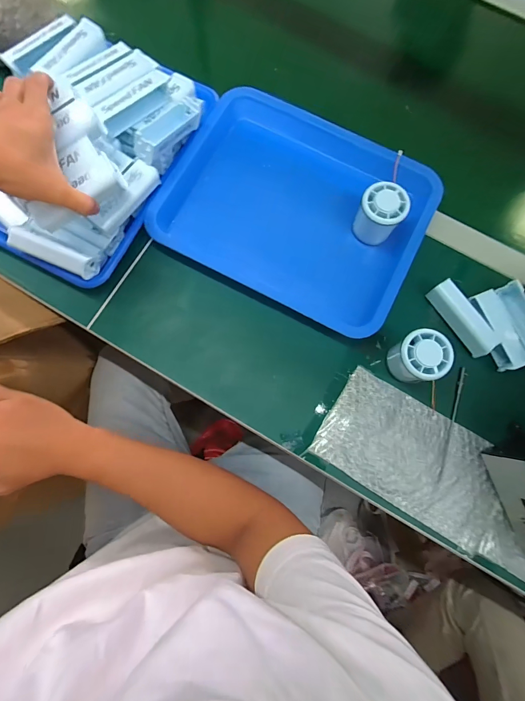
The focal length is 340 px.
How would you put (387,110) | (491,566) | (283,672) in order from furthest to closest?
(387,110), (491,566), (283,672)

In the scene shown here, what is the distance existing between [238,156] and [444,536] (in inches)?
22.33

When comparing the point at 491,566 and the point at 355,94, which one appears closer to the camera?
the point at 491,566

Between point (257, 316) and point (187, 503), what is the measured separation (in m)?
0.238

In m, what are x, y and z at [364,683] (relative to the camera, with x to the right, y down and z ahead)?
(0.064, 0.209, 0.214)

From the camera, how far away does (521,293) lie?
1.380 ft

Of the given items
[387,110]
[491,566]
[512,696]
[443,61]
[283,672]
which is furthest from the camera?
[387,110]

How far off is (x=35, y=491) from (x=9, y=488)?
17.85 inches

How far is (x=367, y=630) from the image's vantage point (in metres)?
0.252

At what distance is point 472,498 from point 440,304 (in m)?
0.233

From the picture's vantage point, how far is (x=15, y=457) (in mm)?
325

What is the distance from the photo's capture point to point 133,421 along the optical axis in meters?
0.605

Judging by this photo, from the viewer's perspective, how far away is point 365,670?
0.223 meters

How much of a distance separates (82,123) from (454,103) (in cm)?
87.6

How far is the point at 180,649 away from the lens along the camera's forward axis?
22.3 centimetres

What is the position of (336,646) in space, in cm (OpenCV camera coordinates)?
(5.2, 20.7, 23.9)

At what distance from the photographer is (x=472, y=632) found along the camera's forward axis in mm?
672

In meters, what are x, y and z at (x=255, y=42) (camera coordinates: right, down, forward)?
(-0.020, -0.819, 0.899)

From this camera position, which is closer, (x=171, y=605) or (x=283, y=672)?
(x=283, y=672)

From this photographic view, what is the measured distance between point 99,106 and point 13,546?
2.551 ft

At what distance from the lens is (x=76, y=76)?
42.0 centimetres

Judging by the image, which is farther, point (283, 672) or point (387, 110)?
point (387, 110)

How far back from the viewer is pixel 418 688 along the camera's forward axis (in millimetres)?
213
